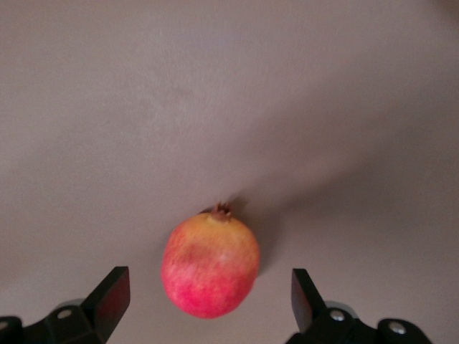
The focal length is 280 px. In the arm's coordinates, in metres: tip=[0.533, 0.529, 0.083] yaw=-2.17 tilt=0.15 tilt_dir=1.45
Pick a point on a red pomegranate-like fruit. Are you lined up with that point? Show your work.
Red pomegranate-like fruit: pixel (211, 259)
Spot straight below the gripper: (220, 253)
Error right in the image: about -0.006 m
Error up in the image: about -0.004 m
Image right, in the arm's axes = (cos(yaw), sin(yaw)) = (cos(-2.17), sin(-2.17)) = (-0.564, -0.826)
Image up, in the arm's axes = (-sin(yaw), cos(yaw)) = (0.826, -0.564)
Move = error right * image right + error up * image up = -0.006 * (-0.564, -0.826) + (-0.004) * (0.826, -0.564) = (0.000, 0.007) m
New position = tip + move = (0.533, 0.529) + (0.000, 0.007) = (0.533, 0.536) m
Distance to move = sqrt(0.000^2 + 0.007^2) = 0.007 m
Lined up (within 0.02 m)? 0.007 < 0.02, so yes
